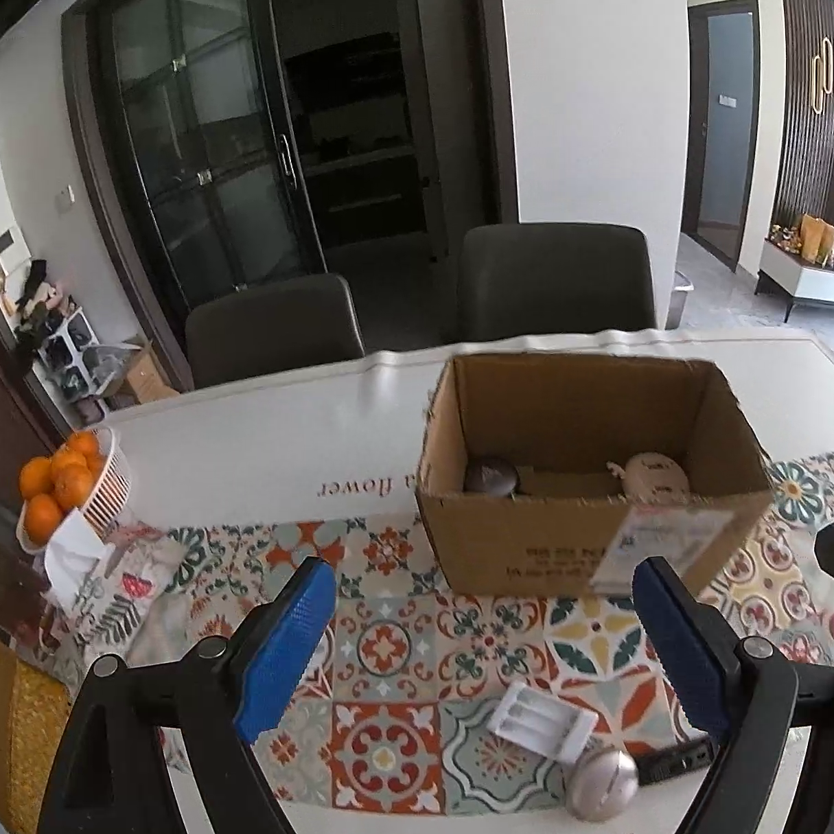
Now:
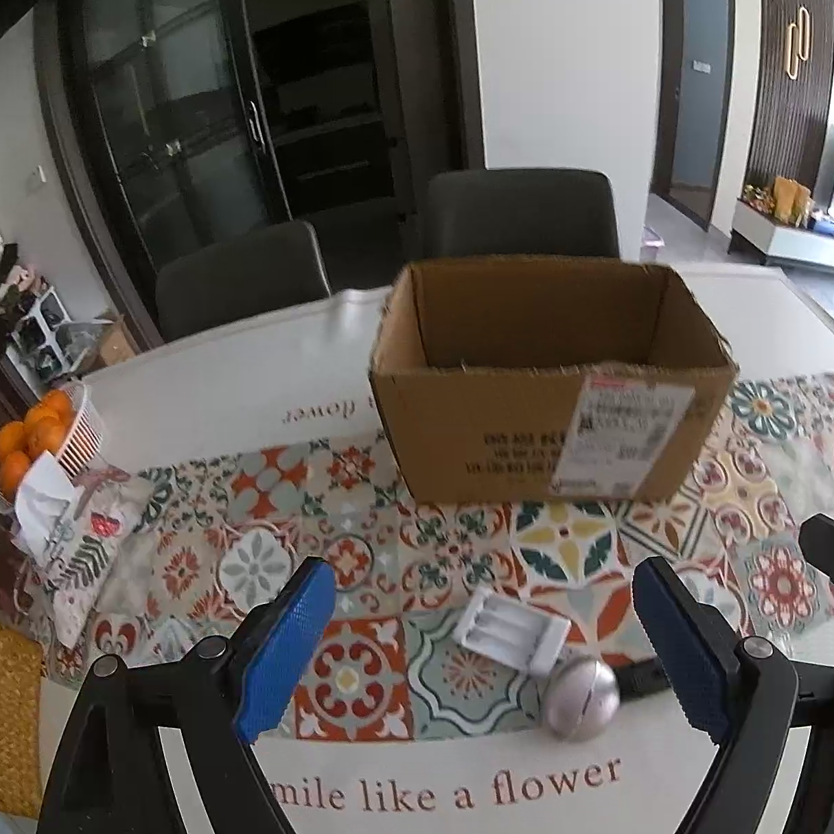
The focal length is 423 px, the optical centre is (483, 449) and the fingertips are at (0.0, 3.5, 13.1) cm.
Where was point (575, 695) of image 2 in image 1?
[598, 778]
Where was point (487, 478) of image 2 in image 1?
[525, 579]
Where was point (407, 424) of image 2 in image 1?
[452, 537]
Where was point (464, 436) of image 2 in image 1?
[507, 548]
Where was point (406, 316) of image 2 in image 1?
[448, 413]
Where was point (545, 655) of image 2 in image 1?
[572, 745]
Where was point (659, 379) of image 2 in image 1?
[701, 507]
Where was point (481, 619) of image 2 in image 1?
[514, 710]
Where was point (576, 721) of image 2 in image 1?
[598, 800]
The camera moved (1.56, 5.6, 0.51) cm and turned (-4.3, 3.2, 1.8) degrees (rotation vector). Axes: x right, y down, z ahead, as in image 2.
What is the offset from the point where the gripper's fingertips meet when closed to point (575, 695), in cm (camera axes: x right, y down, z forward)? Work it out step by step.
Match in image 1: (598, 778)
Lens distortion: too large to triangulate
Estimated depth ≈ 23.8 cm
Right of the camera ≈ 6.0 cm
Down from the camera ≈ 16.1 cm
Offset = (right, down, depth) - fingertips = (6.0, 16.1, 23.8) - (0.0, 3.5, 13.1) = (6.0, 12.6, 10.7) cm
Between the fingers? no
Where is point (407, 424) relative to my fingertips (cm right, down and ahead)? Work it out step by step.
Match in image 1: (452, 537)
Lens distortion: small
With the camera's turn undone = (452, 537) rotated by (4.3, -3.2, -1.8) degrees = (431, 506)
Shift in y = 506 - 424 = 82 px
Pixels from centre = 506 - 449 = 57 px
Depth = (focal length · move down - pixels from centre · move ahead) / shift = (423 · 5.6 - 57 · 0.51) / 82 = (2368.8 - 29.07) / 82 = 2339.73 / 82 = 28.5 cm
Right of the camera = (x - centre x) · depth / focal length = (407 - 483) · 28.5 / 423 = -5.1 cm
Down from the camera = (y - centre y) · depth / focal length = (424 - 449) · 28.5 / 423 = -1.7 cm
Offset = (right, down, depth) - fingertips = (-5.1, -1.7, 28.5) - (0.0, 3.5, 13.1) = (-5.1, -5.2, 15.4) cm
Between the fingers? no
